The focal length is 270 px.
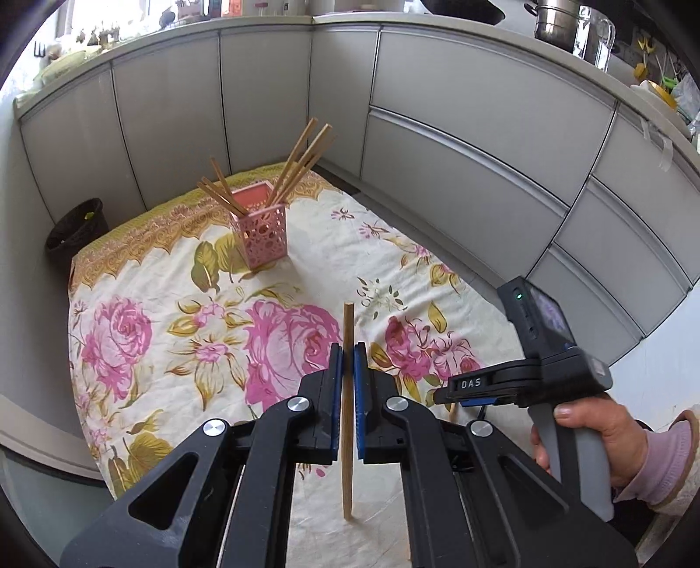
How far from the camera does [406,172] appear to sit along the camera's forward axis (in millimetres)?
867

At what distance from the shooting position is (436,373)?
1.031ft

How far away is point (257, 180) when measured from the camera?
55.3cm

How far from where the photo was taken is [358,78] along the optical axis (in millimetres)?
768

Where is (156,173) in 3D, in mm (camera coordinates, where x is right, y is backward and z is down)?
(-747, -774, -434)

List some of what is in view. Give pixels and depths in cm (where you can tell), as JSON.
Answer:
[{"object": "wooden chopstick", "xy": [348, 436]}, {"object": "black bin", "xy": [77, 229]}, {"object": "pink perforated holder", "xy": [260, 234], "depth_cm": 36.1}, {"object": "floral tablecloth", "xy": [306, 262], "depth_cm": 41.9}]

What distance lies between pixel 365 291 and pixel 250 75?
998 mm

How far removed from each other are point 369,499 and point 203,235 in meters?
0.48

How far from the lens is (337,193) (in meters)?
0.55

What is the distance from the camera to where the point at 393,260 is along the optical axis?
437mm

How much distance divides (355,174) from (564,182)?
2.665ft

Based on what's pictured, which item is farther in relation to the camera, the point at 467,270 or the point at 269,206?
the point at 467,270

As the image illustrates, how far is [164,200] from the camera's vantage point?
875 mm

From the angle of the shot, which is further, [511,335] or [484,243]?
[484,243]

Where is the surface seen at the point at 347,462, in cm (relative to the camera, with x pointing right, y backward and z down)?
(-0.2, -14.6, 11.3)

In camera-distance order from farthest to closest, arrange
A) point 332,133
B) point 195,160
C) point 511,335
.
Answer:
point 332,133 > point 195,160 > point 511,335

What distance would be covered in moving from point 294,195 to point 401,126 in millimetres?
504

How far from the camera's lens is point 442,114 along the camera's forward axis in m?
0.64
